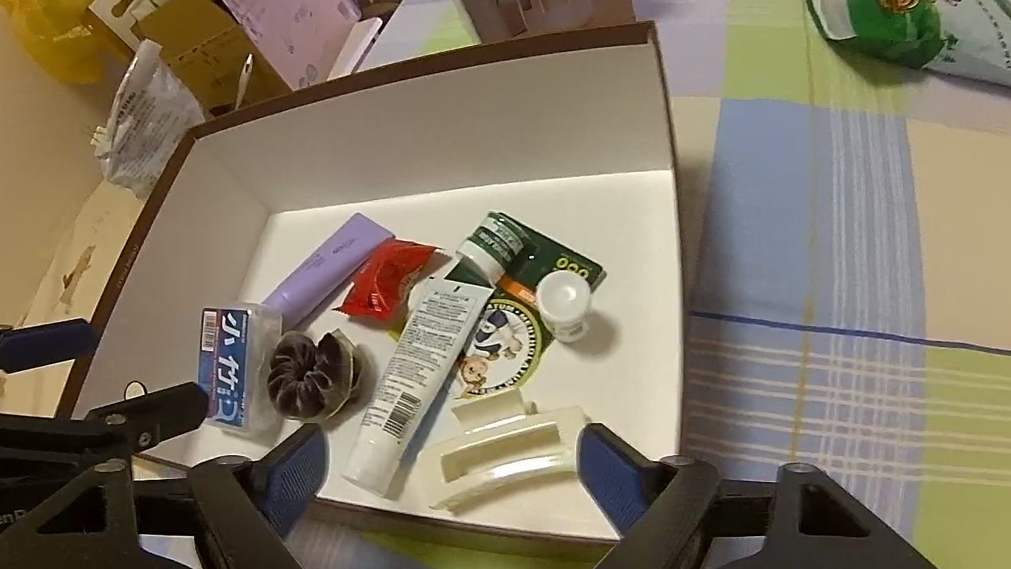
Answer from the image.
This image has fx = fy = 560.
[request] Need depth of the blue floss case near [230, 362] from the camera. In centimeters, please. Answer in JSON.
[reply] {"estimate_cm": 33.8}
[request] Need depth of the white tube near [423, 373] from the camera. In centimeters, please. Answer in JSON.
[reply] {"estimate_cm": 31.2}
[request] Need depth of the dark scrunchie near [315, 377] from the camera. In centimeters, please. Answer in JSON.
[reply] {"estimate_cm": 32.1}
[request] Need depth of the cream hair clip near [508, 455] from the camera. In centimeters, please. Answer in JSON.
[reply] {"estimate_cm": 27.0}
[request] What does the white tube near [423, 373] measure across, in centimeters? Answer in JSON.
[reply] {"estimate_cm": 3.4}
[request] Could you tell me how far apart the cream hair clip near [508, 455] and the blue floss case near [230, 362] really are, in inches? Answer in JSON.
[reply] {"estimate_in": 7.4}
